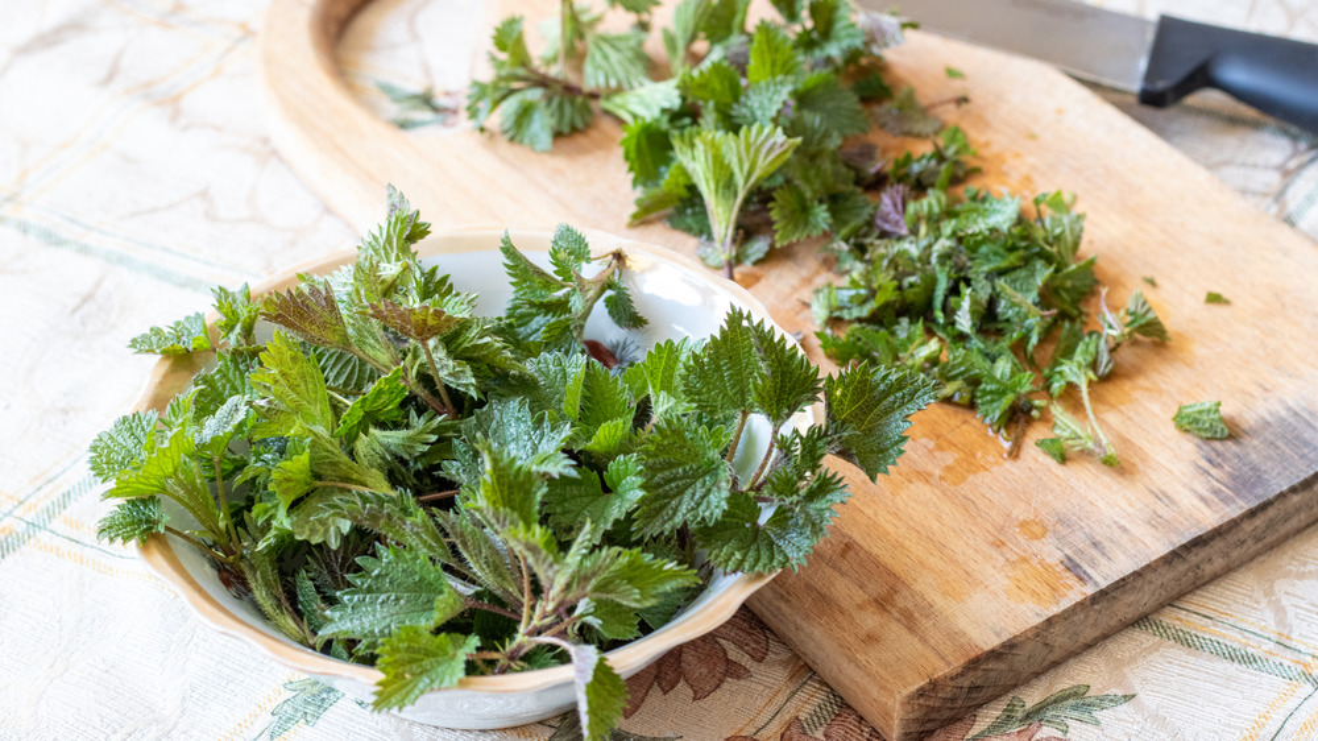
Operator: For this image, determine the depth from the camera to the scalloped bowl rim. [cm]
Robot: 46.0
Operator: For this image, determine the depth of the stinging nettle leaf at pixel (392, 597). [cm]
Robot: 47.4
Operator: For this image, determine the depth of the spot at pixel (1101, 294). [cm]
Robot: 70.1
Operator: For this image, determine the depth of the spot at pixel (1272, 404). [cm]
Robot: 64.8
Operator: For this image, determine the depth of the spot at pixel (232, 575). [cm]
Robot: 51.2
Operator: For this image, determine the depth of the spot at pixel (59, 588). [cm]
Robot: 60.6
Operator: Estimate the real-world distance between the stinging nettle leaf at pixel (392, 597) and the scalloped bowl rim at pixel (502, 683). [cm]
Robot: 4.4
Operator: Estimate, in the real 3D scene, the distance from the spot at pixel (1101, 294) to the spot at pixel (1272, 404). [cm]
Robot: 9.0
